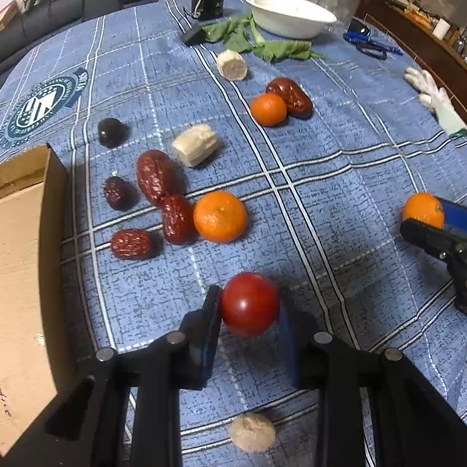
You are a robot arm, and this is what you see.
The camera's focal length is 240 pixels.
Can you see whether the red tomato or the dark plum is farther from the camera?
Options: the dark plum | the red tomato
the dark plum
is the red tomato thinner than 0.5 inches across
Options: Yes | No
No
What distance separates the dark plum at (110, 131) from the red tomato at (250, 303)?
Options: 3.1 inches | 15.0 inches | 6.8 inches
6.8 inches
